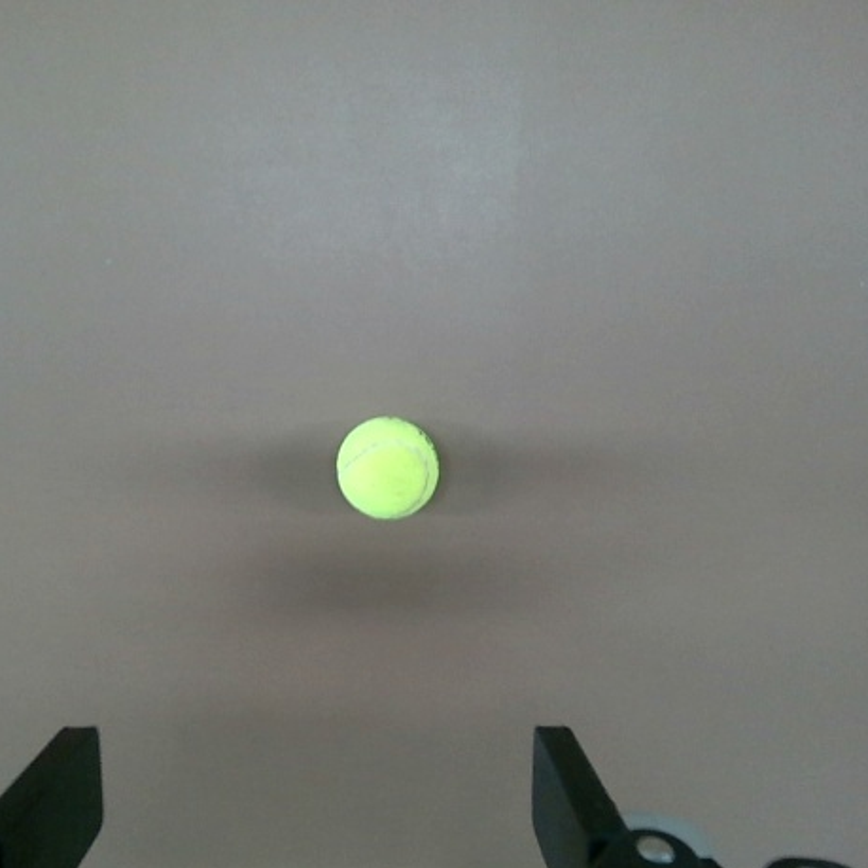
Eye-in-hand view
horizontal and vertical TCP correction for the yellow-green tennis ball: 2 cm to the right, 4 cm up
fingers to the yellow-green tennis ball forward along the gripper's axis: 29 cm
